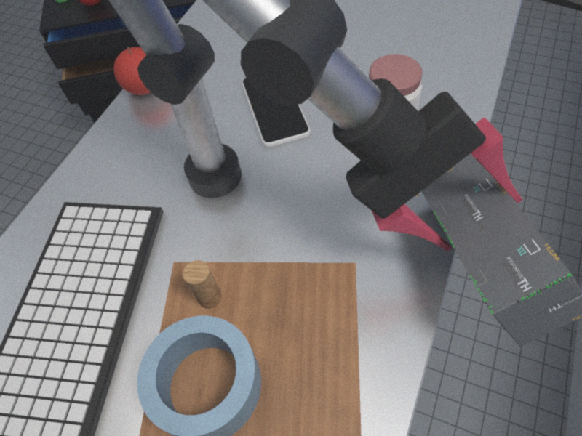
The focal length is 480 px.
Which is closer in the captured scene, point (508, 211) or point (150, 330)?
point (508, 211)

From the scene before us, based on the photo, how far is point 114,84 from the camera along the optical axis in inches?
50.04

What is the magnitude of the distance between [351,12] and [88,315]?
62.1 cm

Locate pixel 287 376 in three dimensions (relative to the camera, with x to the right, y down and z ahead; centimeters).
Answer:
(-0.3, 16.0, 48.2)

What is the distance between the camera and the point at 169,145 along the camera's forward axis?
0.666 metres

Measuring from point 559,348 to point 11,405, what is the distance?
1.102m

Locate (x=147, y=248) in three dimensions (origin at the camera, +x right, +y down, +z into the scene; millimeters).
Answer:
(-170, 36, 563)

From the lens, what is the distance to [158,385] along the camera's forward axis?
450mm

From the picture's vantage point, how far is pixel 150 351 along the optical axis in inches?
18.01

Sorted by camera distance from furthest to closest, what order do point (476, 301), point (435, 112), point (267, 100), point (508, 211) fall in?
point (476, 301)
point (267, 100)
point (508, 211)
point (435, 112)

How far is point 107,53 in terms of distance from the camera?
1.241 meters

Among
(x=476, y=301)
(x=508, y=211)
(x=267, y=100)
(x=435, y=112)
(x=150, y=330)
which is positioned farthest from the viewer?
(x=476, y=301)

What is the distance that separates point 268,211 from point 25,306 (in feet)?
0.967

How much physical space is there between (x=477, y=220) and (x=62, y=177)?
1.738 feet

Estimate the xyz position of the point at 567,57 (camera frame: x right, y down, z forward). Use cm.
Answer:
(93.9, -54.4, 161.6)

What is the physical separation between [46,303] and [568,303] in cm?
51.8

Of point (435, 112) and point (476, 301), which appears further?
point (476, 301)

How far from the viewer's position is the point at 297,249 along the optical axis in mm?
561

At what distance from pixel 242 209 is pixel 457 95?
13.72 inches

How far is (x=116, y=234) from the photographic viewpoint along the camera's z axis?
0.574 m

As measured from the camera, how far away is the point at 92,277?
54.6 cm

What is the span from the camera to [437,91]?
0.684 m

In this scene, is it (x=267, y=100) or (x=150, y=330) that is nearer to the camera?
(x=150, y=330)
